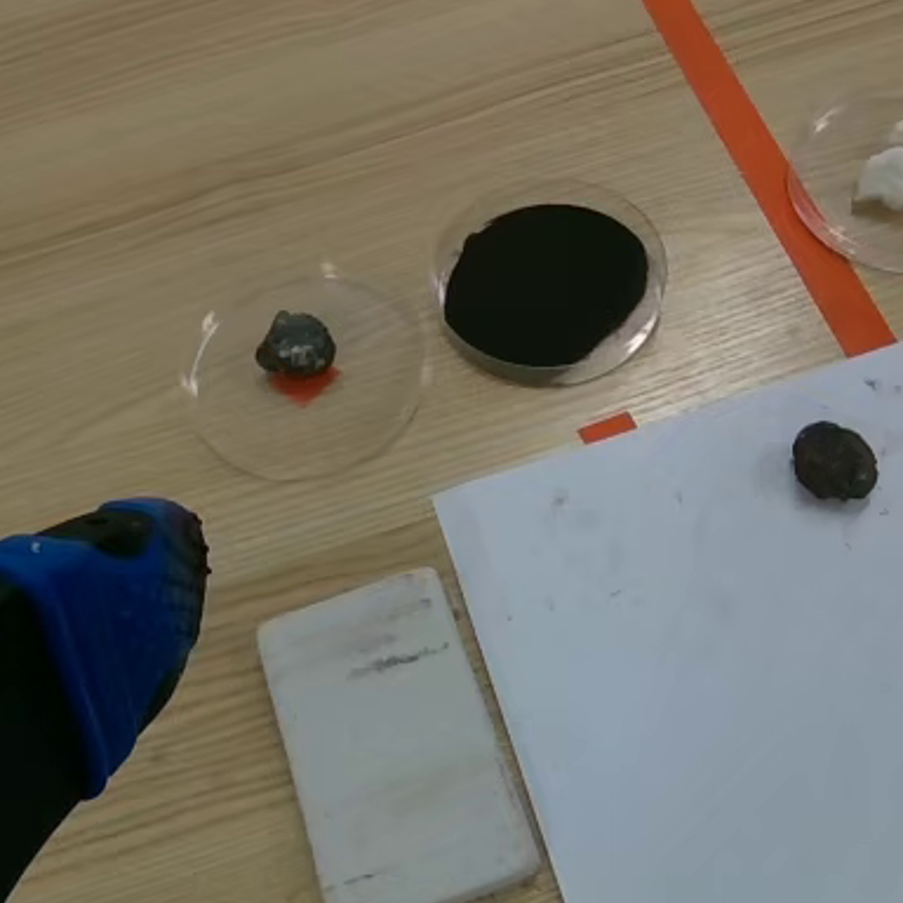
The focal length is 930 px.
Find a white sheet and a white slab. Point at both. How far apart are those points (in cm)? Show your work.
White sheet: at (847, 746), depth: about 28.2 cm
White slab: at (396, 746), depth: about 28.3 cm
Difference in the image plane: about 13.8 cm
Depth difference = 28.3 - 28.2 = 0.1 cm
Total distance = sqrt(difference in the image plane^2 + depth difference^2) = sqrt(13.8^2 + 0.1^2) = 13.8 cm
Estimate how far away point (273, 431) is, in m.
0.344
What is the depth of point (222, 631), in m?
0.314
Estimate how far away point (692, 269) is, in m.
0.359
